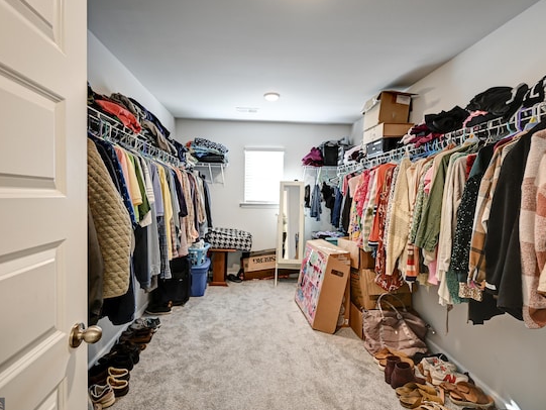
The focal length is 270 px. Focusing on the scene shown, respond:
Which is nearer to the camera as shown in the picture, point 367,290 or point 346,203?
point 367,290

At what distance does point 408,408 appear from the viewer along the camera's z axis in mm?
1623

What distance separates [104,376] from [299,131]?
3.64 meters

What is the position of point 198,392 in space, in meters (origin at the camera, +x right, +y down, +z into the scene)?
(-0.47, 1.17, 1.68)

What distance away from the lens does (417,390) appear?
68.5 inches

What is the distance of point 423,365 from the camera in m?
1.96

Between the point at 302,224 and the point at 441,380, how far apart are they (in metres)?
2.35

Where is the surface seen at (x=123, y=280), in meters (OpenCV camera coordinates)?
(-0.62, 0.31, 1.11)

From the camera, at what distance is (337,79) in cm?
256

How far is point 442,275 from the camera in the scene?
4.76ft

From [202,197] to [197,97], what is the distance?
1166 mm

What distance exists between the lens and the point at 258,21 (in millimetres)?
1710

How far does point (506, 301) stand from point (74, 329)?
135 cm

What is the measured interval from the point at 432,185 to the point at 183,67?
7.00ft

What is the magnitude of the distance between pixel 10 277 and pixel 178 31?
1869 mm

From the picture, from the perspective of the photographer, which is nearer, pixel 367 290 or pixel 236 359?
pixel 236 359

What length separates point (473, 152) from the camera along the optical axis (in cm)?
146

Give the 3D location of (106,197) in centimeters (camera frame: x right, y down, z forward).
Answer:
(-67, -3, 107)

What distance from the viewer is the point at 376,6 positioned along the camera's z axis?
1.58 meters

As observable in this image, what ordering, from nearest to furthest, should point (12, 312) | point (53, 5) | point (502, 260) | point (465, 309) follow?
point (12, 312)
point (53, 5)
point (502, 260)
point (465, 309)

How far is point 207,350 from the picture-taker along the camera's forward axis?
2121 mm

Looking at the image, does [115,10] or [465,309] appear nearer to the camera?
[115,10]

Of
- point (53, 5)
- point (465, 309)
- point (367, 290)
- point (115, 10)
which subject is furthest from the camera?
point (367, 290)
